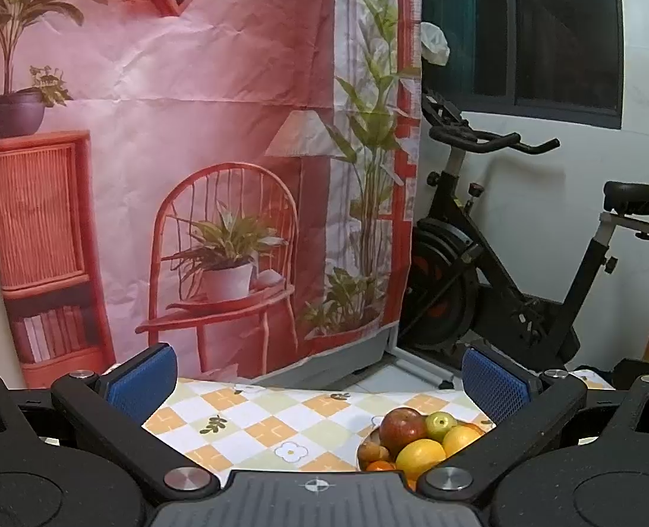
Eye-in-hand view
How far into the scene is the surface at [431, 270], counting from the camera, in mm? 1587
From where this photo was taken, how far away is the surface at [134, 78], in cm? 78.0
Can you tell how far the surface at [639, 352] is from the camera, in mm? 1307
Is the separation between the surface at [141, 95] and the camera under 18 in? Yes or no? no
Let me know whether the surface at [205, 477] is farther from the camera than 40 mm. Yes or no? yes
